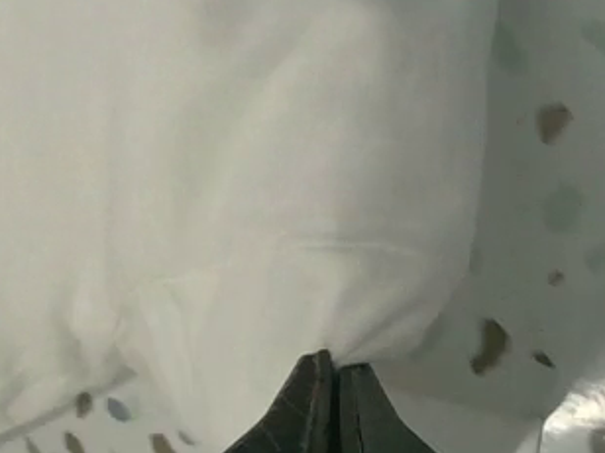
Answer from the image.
- 3D distance between point (103,189) and point (529,0): 177mm
- point (165,38)-point (529,0) closer to camera: Point (529,0)
- camera range to point (437,14): 204mm
- point (535,53) vs point (103,189) nearer camera: Point (535,53)
- camera-to-point (462,42) distance: 204mm
- point (537,283) camera distance: 217mm
- estimated 3D distance, point (537,283) to point (165,38): 145mm
